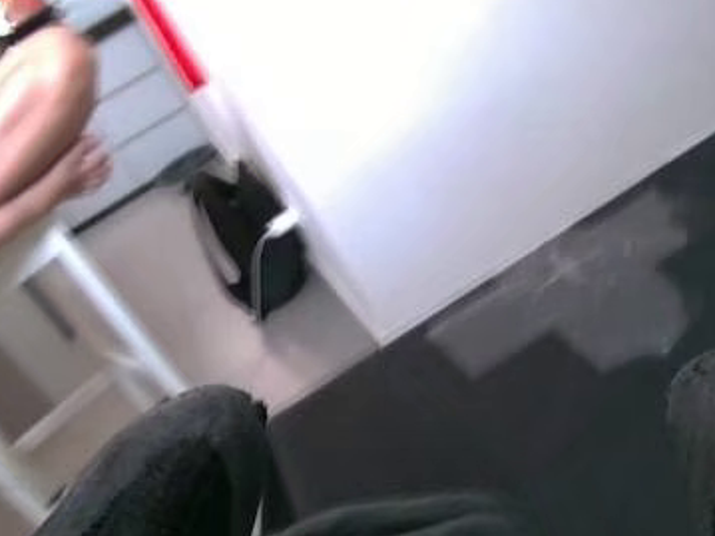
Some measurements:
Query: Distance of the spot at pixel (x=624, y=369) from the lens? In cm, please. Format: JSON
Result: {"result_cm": 34.1}
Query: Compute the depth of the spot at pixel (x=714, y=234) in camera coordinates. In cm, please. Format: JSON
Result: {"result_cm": 38.7}
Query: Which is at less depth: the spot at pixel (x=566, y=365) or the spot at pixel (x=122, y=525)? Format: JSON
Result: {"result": "spot at pixel (x=122, y=525)"}
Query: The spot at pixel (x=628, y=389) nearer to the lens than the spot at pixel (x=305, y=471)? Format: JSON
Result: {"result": true}
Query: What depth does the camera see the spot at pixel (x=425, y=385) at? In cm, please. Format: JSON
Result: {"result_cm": 40.6}
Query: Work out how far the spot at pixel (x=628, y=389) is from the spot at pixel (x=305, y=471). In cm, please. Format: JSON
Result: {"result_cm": 16.3}
